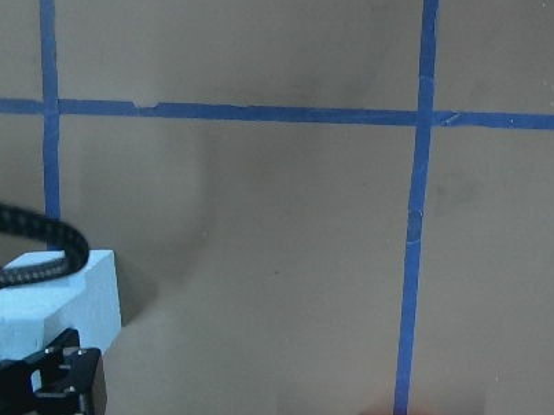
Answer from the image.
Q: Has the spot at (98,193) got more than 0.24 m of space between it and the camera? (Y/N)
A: Y
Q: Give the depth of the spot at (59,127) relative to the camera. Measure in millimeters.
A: 428
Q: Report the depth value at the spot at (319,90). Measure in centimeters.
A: 41.5
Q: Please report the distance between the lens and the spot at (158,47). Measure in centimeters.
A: 41.5
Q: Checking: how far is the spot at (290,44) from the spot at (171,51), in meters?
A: 0.077
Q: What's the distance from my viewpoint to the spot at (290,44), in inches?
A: 16.2
